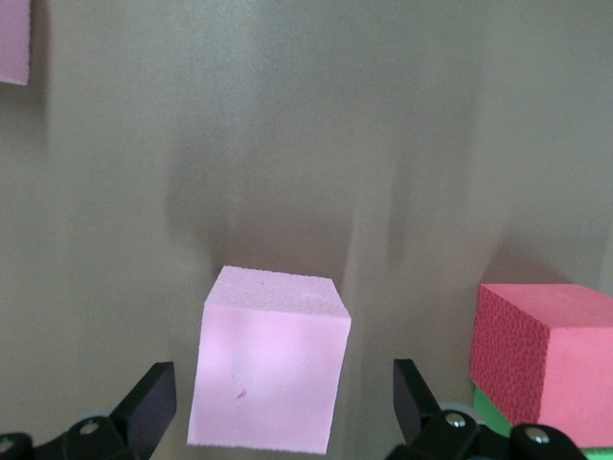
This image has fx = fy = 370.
How far do you reckon the spot at pixel (273,148) is from the pink block at (270,358)? (in centimetres) Roughly is fine. Say it as you would aloud.
Answer:
Eleven centimetres.
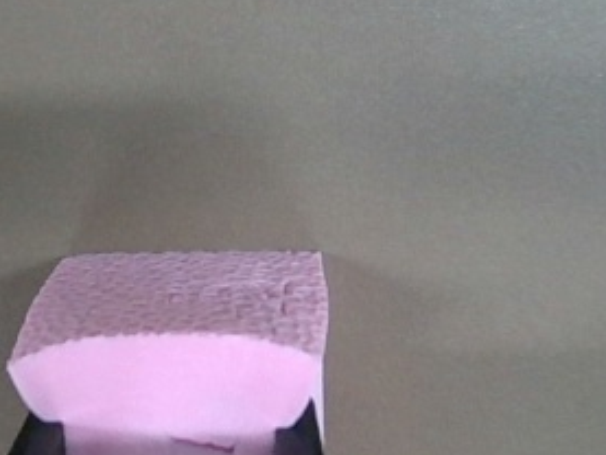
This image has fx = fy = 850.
How far do you reckon the pink block at (173,359) is from the spot at pixel (473,320)? (in centimetres) Roughly is fine. Say it as you would aloud.
Answer:
Nine centimetres.
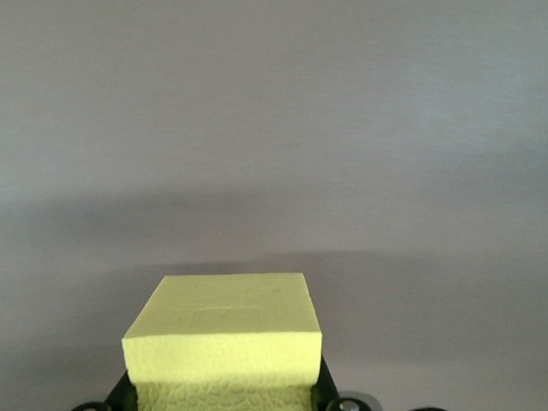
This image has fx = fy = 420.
How far do you reckon the yellow block at (224,360) is from the spot at pixel (62,257)? (in centimetres) Roughly is fine. Say it as you would aloud.
Answer:
Seventeen centimetres.
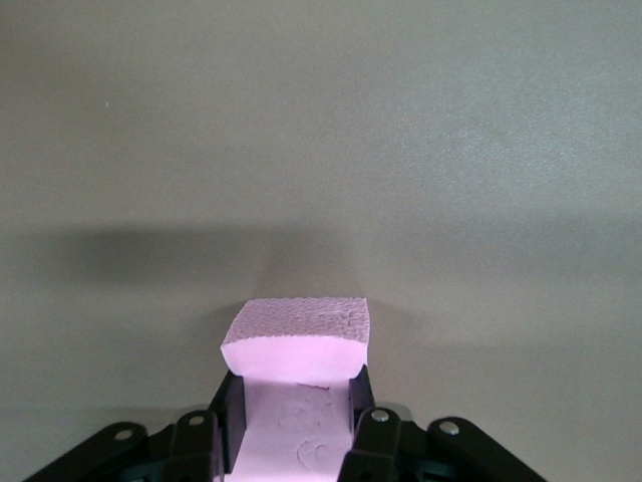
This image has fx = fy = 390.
How far do you reckon the pink foam cube at (297,352) is from the spot at pixel (58,140)? (in centimetres) Roughly is fine. Say it as you would aloud.
Answer:
Sixteen centimetres.
